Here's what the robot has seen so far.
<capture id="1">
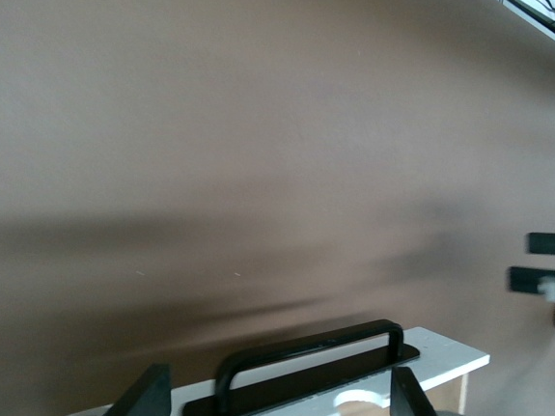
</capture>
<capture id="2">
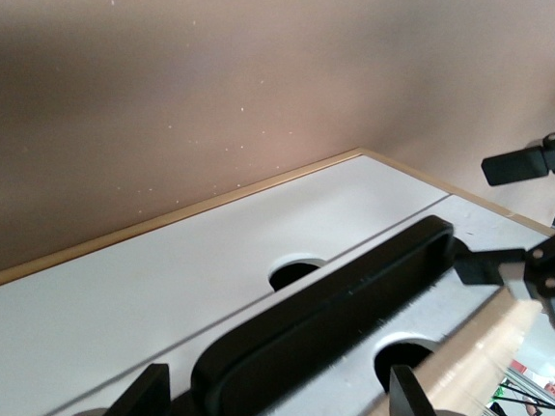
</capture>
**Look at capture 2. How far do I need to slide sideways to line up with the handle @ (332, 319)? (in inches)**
right: 1 in

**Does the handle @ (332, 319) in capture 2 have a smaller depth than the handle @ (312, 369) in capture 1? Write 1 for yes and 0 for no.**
1

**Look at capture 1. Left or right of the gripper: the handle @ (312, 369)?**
right

